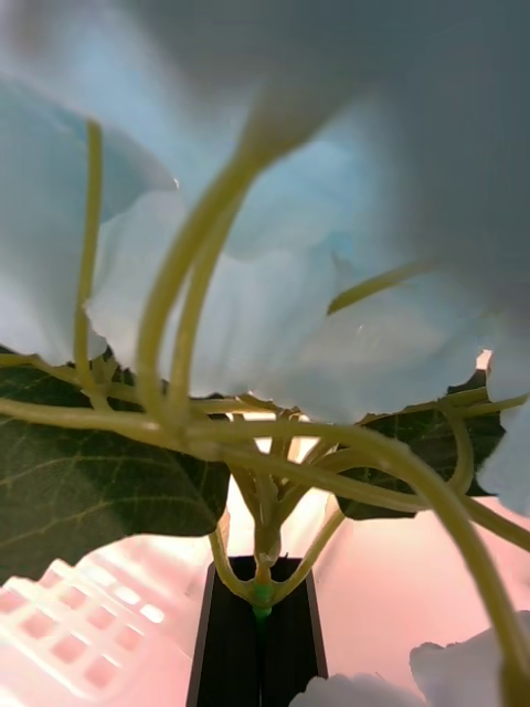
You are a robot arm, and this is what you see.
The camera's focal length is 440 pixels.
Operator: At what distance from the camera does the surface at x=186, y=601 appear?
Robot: 326 mm.
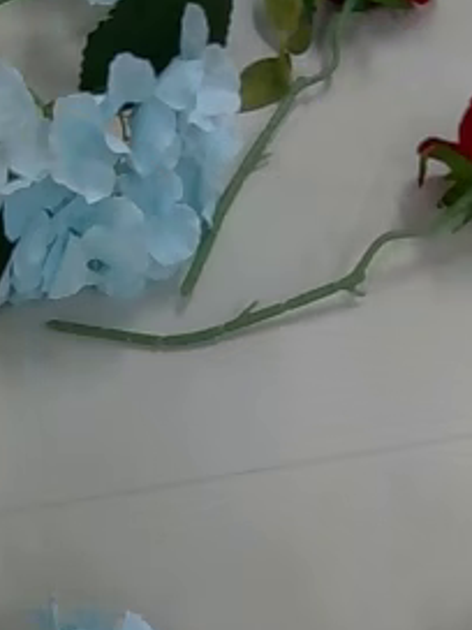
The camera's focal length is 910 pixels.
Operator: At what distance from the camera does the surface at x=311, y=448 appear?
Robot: 441 mm.
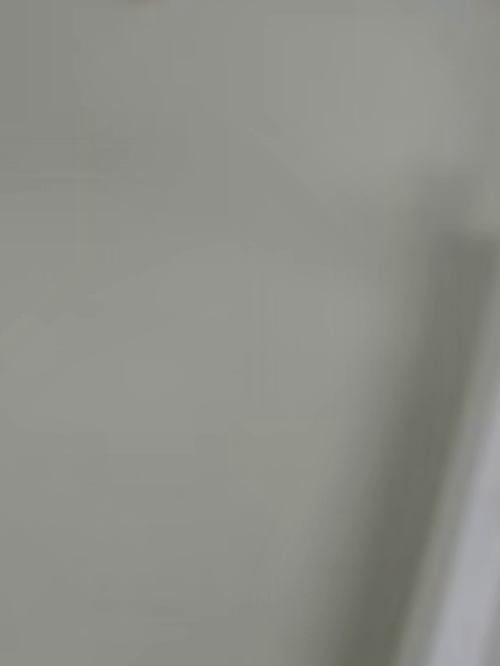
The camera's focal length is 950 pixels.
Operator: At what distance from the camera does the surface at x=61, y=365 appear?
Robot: 286 mm.
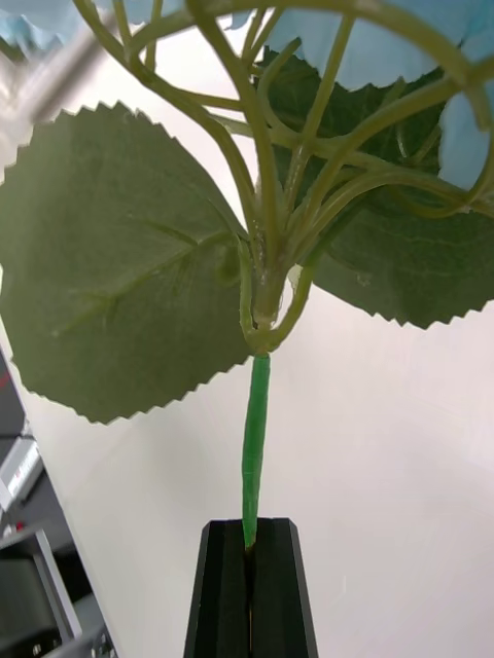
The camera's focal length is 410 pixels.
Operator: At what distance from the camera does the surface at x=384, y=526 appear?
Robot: 255 mm.
